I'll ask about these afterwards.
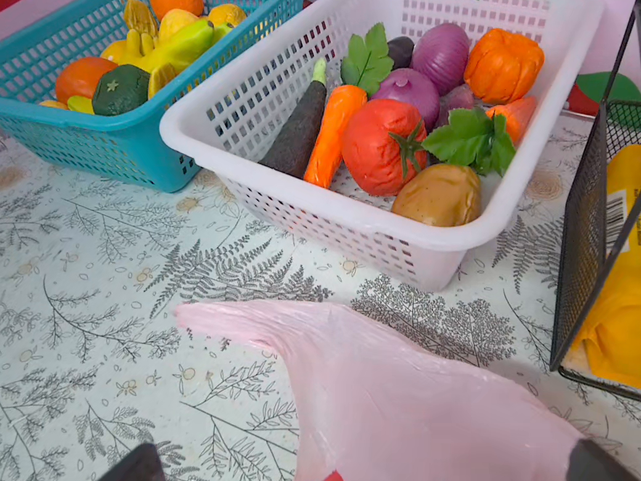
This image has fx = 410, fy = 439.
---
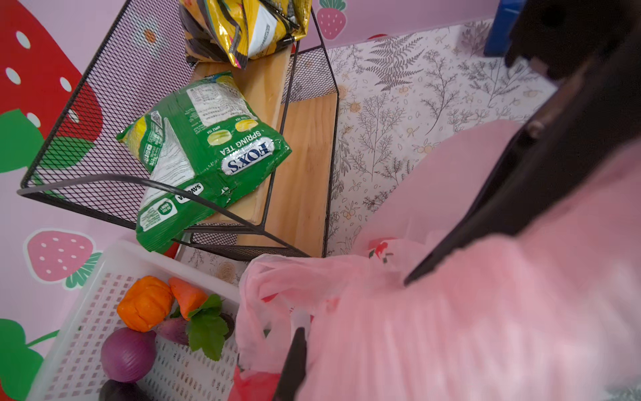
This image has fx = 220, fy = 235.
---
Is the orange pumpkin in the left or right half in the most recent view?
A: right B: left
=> B
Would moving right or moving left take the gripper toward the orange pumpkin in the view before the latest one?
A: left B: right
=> B
